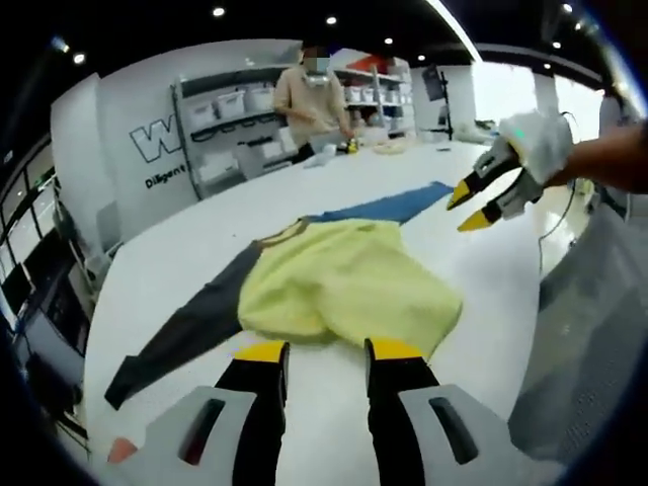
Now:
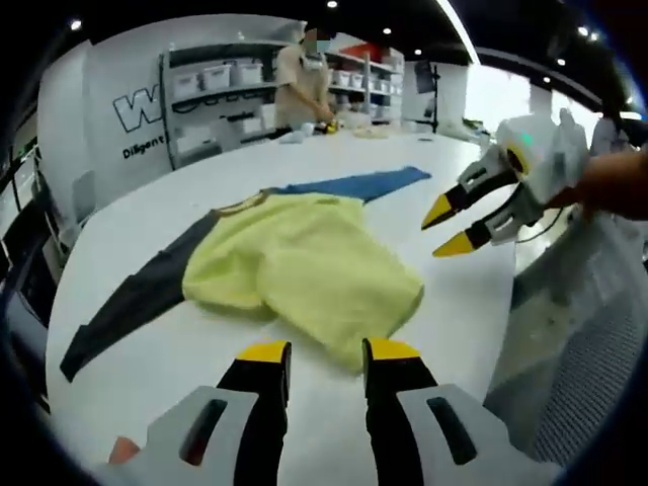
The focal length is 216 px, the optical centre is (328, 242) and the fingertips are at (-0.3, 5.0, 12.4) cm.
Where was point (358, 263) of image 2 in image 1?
[406, 286]
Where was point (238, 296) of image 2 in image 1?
[298, 324]
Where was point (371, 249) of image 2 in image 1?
[414, 271]
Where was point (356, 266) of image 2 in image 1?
[405, 288]
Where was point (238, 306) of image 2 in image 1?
[299, 333]
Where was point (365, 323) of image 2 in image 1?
[415, 338]
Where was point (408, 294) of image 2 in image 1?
[450, 309]
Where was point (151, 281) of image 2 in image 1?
[203, 313]
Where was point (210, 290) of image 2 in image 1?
[267, 319]
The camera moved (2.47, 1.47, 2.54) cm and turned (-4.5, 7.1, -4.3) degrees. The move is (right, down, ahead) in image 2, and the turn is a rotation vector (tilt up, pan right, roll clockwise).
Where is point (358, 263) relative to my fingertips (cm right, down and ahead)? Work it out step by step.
Match in image 1: (406, 286)
Lens distortion: too large to triangulate
Depth by eye ≈ 21.6 cm
Right of the camera = (x - centre x) × depth / focal length = (358 - 328) × 21.6 / 216 = 3.0 cm
Down from the camera = (y - centre y) × depth / focal length = (263 - 242) × 21.6 / 216 = 2.1 cm
Offset = (right, down, depth) - fingertips = (3.0, 2.1, 21.6) - (-0.3, 5.0, 12.4) = (3.3, -2.9, 9.2) cm
Would closing now pinch that exact spot? no
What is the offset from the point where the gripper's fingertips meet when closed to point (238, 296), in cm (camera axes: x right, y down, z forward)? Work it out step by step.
Match in image 1: (298, 324)
Lens distortion: too large to triangulate
Depth by eye ≈ 21.2 cm
Right of the camera ≈ -9.7 cm
Down from the camera ≈ 5.8 cm
Offset = (right, down, depth) - fingertips = (-9.7, 5.8, 21.2) - (-0.3, 5.0, 12.4) = (-9.4, 0.8, 8.8) cm
Would closing now pinch that exact spot? no
